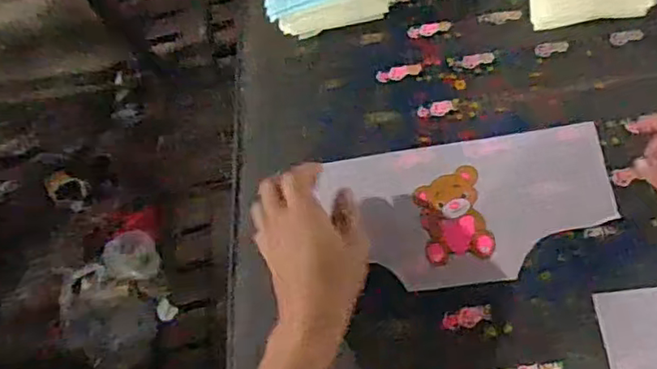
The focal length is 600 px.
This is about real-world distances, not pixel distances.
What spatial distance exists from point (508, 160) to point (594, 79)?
0.127 meters

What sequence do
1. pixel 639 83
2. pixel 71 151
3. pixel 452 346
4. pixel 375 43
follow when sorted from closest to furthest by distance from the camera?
pixel 452 346
pixel 639 83
pixel 375 43
pixel 71 151

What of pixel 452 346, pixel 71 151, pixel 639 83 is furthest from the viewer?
pixel 71 151

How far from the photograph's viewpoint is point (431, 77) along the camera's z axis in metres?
0.599

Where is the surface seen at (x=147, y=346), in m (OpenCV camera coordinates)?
(-0.412, 0.375, 1.566)

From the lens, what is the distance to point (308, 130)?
60.8 centimetres

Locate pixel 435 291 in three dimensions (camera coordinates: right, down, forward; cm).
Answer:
(9.1, 8.9, 50.8)

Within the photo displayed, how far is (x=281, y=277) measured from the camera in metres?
0.487

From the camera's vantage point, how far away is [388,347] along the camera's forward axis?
0.495 meters

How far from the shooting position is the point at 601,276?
47.7 centimetres

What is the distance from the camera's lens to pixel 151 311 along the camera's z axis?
1.583m

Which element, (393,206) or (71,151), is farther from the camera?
(71,151)

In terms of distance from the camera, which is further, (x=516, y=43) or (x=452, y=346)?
(x=516, y=43)

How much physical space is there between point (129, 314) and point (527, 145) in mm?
1248

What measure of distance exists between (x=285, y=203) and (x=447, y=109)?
19.1 cm

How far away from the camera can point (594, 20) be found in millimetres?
571

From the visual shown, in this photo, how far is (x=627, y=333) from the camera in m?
0.453

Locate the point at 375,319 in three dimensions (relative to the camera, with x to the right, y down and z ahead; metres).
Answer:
(0.040, 0.108, 0.504)

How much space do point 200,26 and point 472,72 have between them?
1.495 m

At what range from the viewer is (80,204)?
171.7 centimetres

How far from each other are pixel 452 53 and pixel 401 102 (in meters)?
0.078

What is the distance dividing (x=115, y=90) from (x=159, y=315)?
0.664 metres

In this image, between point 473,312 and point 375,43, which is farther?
point 375,43
